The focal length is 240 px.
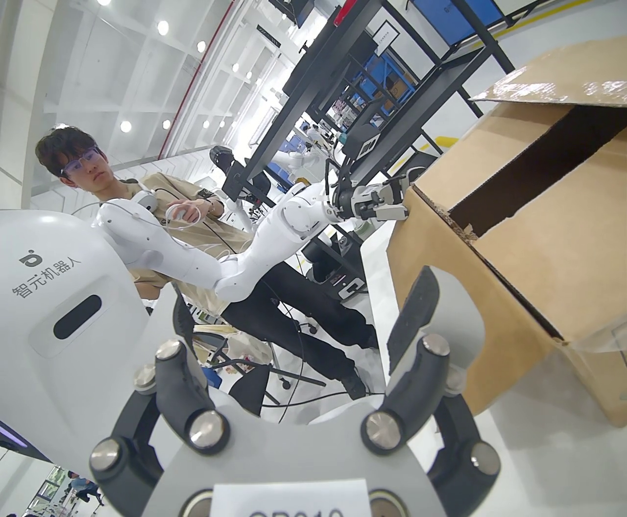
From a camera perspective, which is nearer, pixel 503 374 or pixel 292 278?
pixel 503 374

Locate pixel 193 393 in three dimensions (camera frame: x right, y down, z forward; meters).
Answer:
(-0.034, 0.038, 0.066)

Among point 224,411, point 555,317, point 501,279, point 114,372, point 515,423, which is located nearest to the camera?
point 224,411

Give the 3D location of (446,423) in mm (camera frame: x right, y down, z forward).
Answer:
(43, 54, 75)

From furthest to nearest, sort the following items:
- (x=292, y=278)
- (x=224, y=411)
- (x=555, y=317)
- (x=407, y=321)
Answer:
(x=292, y=278) > (x=555, y=317) > (x=407, y=321) > (x=224, y=411)

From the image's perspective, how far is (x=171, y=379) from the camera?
0.224 ft

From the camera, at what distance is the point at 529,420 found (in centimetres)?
21.9

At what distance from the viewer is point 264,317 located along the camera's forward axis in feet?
3.26

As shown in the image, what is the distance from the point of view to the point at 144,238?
1.655 feet

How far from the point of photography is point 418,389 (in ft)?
0.21

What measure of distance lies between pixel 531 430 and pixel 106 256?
1.871 ft

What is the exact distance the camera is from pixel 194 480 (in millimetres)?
49

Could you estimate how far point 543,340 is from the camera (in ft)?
0.40

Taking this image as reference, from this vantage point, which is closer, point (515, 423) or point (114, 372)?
point (515, 423)

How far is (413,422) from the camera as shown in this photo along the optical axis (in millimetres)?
61

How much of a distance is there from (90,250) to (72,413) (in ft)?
0.71

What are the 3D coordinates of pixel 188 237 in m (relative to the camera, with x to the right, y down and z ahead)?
(-0.496, -0.080, 0.930)

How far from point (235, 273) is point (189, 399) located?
61.5 centimetres

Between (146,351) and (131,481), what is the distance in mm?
38

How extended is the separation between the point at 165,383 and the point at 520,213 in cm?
25.1

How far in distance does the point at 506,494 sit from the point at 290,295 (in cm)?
88.8

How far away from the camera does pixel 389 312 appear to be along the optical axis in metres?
0.46

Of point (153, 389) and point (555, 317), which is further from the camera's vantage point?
point (555, 317)
